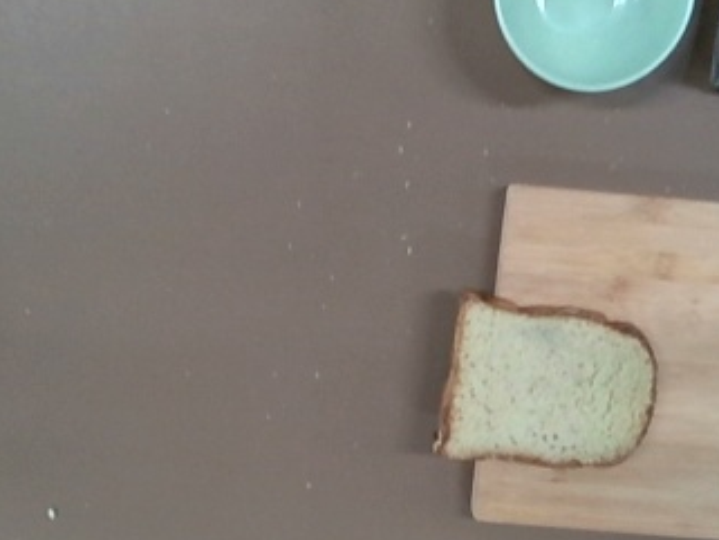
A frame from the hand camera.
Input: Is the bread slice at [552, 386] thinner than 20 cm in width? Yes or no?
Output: yes
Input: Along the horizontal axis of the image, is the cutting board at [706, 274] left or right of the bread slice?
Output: right
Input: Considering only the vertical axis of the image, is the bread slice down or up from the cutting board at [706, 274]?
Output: down
